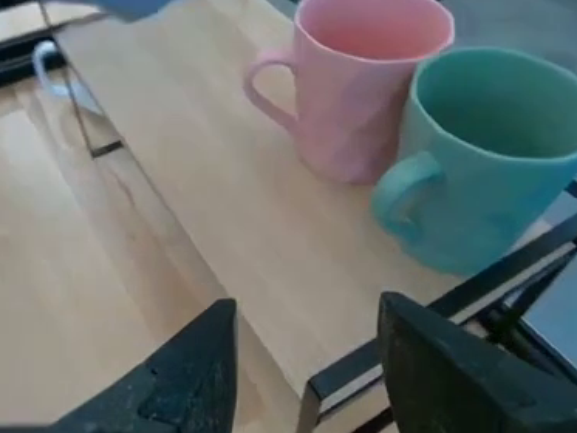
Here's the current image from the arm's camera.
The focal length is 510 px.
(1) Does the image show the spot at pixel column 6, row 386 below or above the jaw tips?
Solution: The spot at pixel column 6, row 386 appears below the jaw tips in the image.
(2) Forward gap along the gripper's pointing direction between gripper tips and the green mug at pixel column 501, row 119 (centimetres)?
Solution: 17.6 cm.
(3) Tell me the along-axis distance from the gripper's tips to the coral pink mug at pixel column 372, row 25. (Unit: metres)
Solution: The coral pink mug at pixel column 372, row 25 is 0.236 m ahead.
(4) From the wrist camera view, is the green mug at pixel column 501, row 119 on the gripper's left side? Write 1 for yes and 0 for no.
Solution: 0
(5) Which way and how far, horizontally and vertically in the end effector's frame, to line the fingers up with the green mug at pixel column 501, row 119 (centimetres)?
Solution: The sideways and vertical offset from the gripper's axis to the green mug at pixel column 501, row 119 is 11.9 cm right and 2.2 cm up.
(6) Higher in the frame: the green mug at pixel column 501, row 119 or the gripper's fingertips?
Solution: In the frame, the green mug at pixel column 501, row 119 appears higher than the gripper's fingertips.
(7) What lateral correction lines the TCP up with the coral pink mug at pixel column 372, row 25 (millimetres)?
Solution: Just about 59 mm right.
